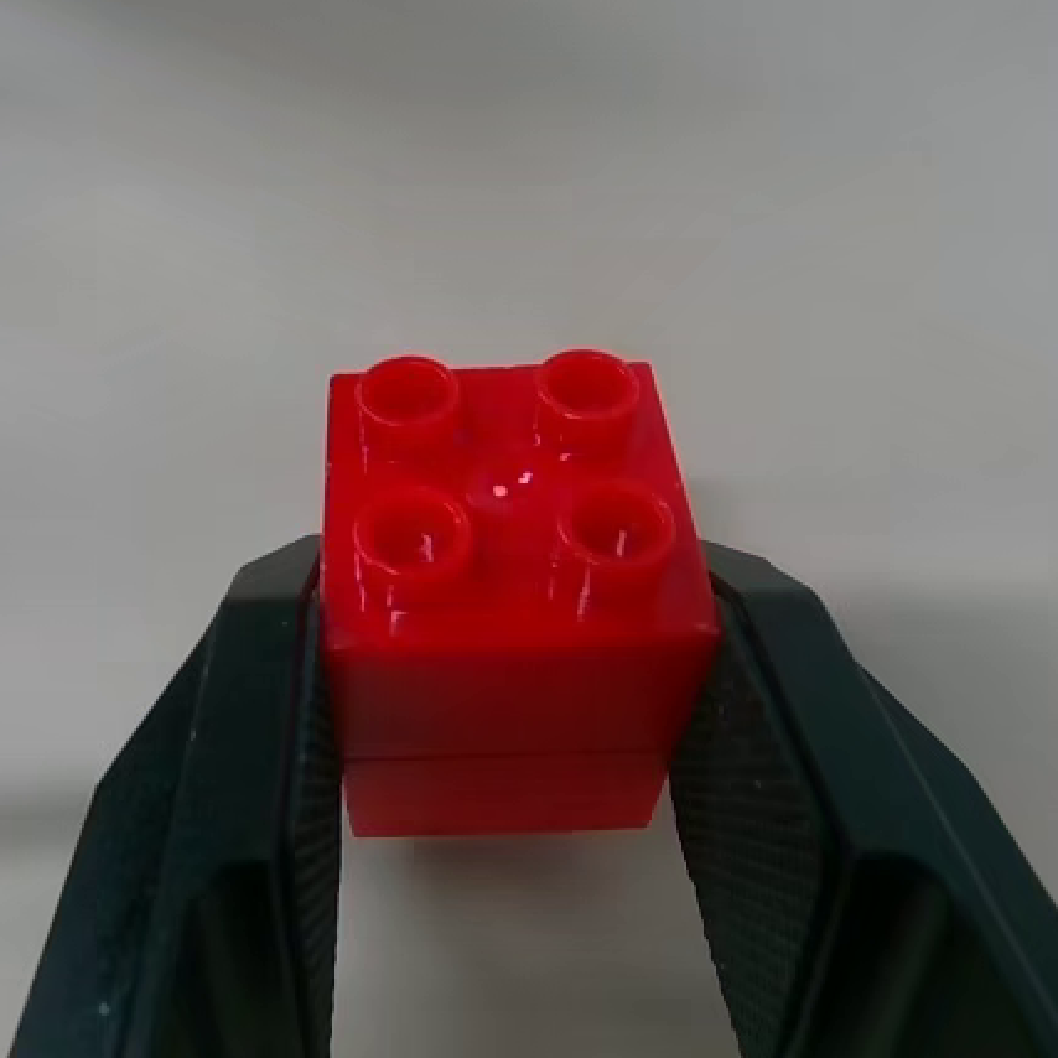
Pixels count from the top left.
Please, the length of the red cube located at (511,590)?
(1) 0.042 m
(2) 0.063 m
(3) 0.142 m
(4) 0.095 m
1
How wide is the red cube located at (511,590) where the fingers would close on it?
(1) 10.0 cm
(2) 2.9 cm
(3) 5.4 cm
2
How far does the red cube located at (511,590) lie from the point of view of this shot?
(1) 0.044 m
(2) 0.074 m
2
